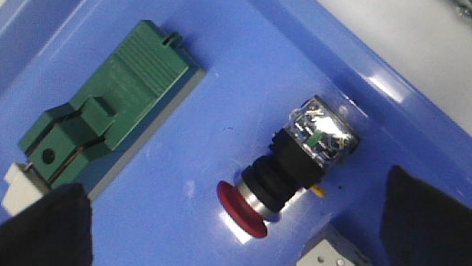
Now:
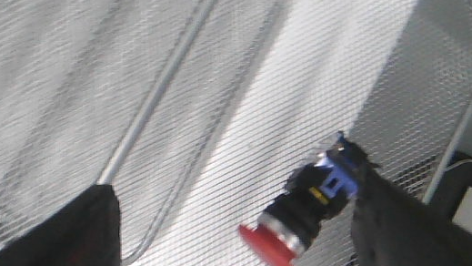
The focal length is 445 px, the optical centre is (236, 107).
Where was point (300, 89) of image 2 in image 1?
out of view
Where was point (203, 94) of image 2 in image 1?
out of view
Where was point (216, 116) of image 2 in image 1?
out of view
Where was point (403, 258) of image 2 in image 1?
on the gripper
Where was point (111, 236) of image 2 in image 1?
on the gripper
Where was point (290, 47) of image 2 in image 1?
out of view
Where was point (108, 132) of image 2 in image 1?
out of view
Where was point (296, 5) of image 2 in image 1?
out of view
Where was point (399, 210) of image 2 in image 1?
on the gripper
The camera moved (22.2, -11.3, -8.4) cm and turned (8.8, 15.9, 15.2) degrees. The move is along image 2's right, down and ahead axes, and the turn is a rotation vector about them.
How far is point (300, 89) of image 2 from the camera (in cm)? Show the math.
Match in image 1: out of view, so can't triangulate
Depth by eye ~ 36.2 cm
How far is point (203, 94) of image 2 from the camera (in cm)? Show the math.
Match in image 1: out of view, so can't triangulate
Depth by eye ~ 36.3 cm
